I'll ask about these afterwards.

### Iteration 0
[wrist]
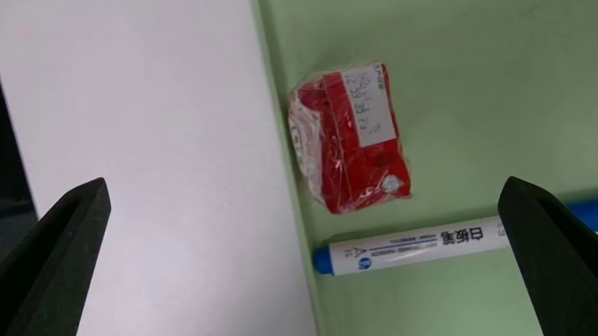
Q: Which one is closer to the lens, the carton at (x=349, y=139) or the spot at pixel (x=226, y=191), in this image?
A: The carton at (x=349, y=139)
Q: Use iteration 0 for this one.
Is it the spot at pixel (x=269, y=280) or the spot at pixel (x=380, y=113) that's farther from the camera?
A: The spot at pixel (x=269, y=280)

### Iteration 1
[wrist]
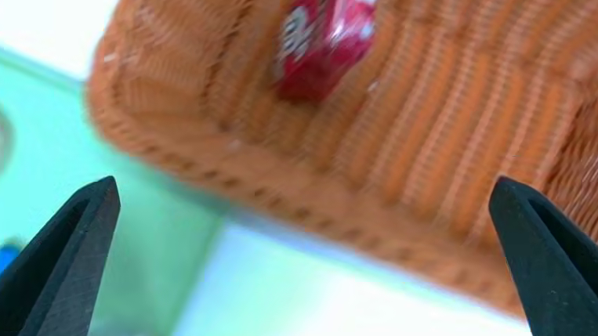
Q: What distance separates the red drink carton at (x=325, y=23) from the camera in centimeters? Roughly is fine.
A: 25 centimetres
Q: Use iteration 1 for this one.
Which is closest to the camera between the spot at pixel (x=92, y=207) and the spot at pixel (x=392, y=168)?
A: The spot at pixel (x=92, y=207)
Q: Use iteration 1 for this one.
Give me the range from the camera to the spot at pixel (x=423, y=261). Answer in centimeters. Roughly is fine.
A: 24 centimetres
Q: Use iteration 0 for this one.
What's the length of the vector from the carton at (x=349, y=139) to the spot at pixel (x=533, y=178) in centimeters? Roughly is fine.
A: 13 centimetres
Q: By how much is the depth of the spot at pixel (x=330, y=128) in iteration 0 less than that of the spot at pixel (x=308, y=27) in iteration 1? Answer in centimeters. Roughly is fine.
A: 10 centimetres
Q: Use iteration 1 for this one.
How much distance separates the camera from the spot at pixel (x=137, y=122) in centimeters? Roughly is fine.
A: 26 centimetres
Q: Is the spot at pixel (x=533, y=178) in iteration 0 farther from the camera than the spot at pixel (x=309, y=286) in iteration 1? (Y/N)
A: N
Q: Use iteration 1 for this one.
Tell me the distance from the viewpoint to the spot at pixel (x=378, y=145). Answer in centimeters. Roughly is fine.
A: 33 centimetres
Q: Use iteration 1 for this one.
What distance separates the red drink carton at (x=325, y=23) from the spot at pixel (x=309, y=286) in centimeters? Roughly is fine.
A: 16 centimetres
